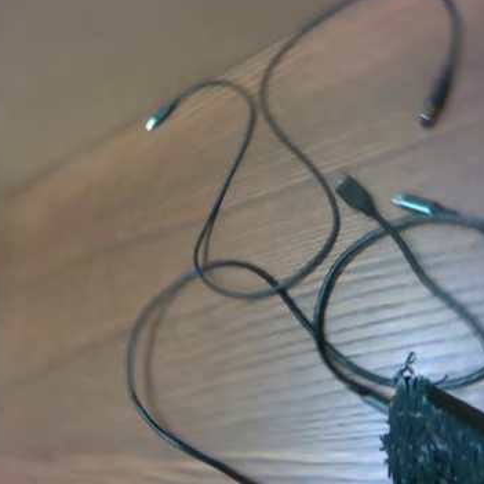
Do you know how far the fingertips are from the small plug seen at (353, 193)? Tell me briefly.
Answer: 29.3 centimetres from the fingertips.
